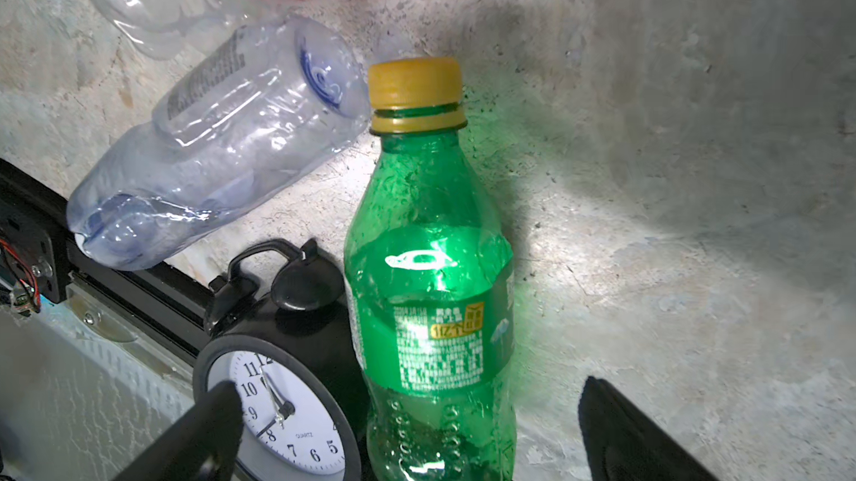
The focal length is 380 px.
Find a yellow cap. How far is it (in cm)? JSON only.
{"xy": [415, 83], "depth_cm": 11.0}
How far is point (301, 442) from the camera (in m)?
0.205
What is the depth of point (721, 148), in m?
0.122
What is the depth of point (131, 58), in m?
0.210
